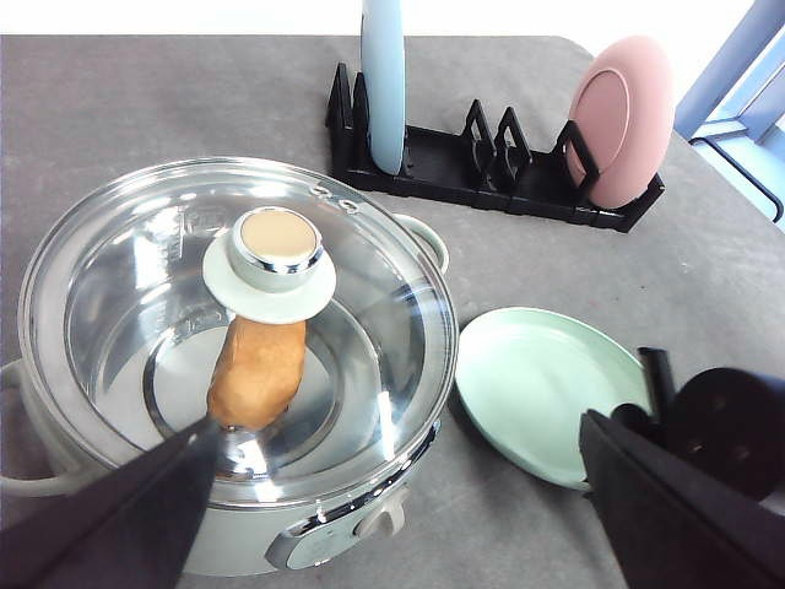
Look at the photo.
If you cut out the orange-brown potato and the lid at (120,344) and pasted them in a row reversing their left-to-right order, which would be leftmost, the orange-brown potato or the lid? -> the orange-brown potato
Does the lid sit sideways between the orange-brown potato and the image's right edge? -> no
